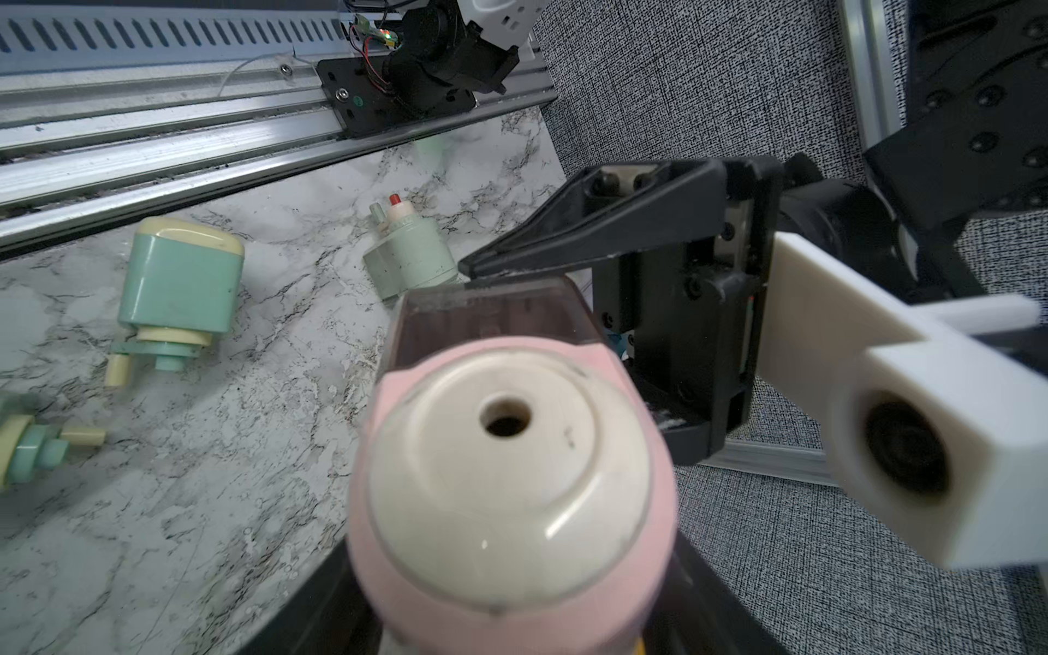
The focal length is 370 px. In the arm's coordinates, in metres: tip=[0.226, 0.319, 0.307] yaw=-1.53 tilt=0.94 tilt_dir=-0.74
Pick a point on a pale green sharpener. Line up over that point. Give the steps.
Pale green sharpener: pixel (187, 260)
Spot straight below the gripper: (262, 420)
Offset right in the picture ≈ -0.063 m
Offset up in the picture ≈ 0.101 m
Picture right, in the arm's axes = (cos(yaw), sin(yaw)) = (cos(-1.53), sin(-1.53)) = (0.041, -0.999)
Picture up, in the arm's axes = (-sin(yaw), cos(yaw)) = (0.999, 0.041)
Move = offset right × picture right + offset up × picture up = -0.063 × (0.041, -0.999) + 0.101 × (0.999, 0.041) = (0.098, 0.067) m
New position = tip + move = (0.226, 0.319) + (0.098, 0.067) = (0.324, 0.386) m
Distance to move = √(0.098² + 0.067²) = 0.119 m
Lined up before the move (within 0.02 m)? 0.119 ≥ 0.02, so no
